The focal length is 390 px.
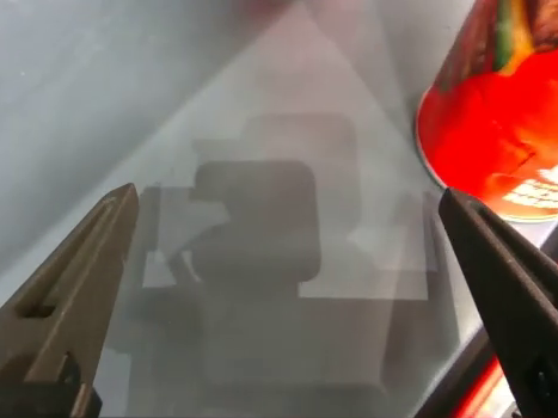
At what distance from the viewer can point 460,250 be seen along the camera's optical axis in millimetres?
116

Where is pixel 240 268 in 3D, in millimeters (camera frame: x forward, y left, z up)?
(134, 13, -20)

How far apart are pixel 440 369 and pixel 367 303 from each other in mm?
28

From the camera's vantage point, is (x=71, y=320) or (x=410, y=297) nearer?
(x=71, y=320)

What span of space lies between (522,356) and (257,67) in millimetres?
135

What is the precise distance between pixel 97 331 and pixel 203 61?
12.1 centimetres

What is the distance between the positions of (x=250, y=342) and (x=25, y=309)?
66 millimetres

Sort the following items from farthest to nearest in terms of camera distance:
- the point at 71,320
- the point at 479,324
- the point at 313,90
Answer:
the point at 313,90 > the point at 479,324 > the point at 71,320

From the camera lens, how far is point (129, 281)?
136mm

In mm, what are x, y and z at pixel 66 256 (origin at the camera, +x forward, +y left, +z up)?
(93, 52, -12)

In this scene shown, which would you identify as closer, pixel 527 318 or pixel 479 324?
pixel 527 318

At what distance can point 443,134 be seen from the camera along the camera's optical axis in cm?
12.7

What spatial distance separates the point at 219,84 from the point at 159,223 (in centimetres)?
6.4

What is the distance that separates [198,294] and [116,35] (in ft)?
0.428

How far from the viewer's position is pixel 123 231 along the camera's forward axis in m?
0.114

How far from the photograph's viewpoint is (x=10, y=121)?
16.9 cm

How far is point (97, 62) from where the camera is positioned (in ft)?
0.578

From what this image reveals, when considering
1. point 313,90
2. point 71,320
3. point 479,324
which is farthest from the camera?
point 313,90

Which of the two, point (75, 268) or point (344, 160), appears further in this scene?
point (344, 160)

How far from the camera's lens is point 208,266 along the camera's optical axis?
13.5 centimetres

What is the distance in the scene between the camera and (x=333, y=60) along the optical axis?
0.532 ft

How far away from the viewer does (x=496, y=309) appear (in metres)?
0.099

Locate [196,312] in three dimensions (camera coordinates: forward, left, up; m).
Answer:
(0.130, 0.028, -0.035)
